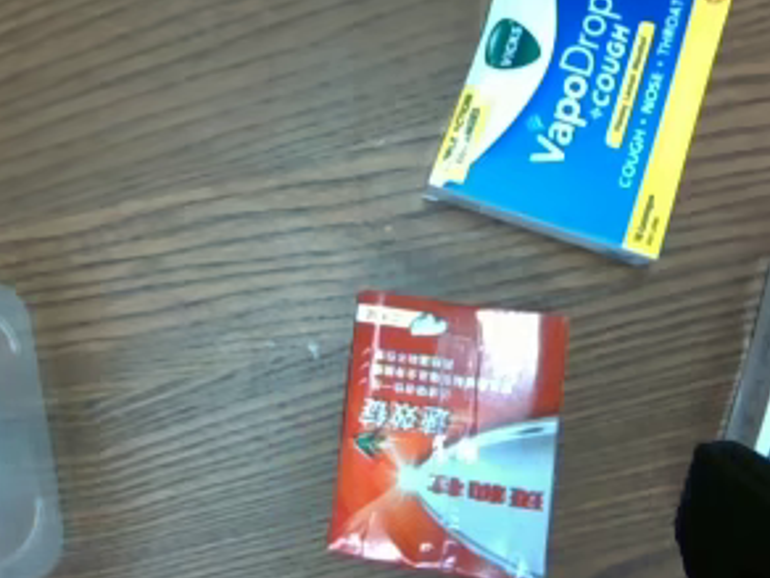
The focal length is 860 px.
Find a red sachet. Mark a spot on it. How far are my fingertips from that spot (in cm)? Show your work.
Where the fingertips would meet: at (259, 490), depth ≈ 9.5 cm
Red sachet: at (454, 391), depth ≈ 28.3 cm
Ahead = object depth - fingertip depth = 28.3 - 9.5 = 18.8 cm
Right of the fingertips ≈ 6.4 cm
Down from the fingertips ≈ 3.7 cm
Straight-line distance = sqrt(ahead^2 + right^2 + down^2) = sqrt(18.8^2 + 6.4^2 + 3.7^2) = 20.2 cm
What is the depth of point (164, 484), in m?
0.319
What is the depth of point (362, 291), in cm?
32.5
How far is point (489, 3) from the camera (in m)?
0.343
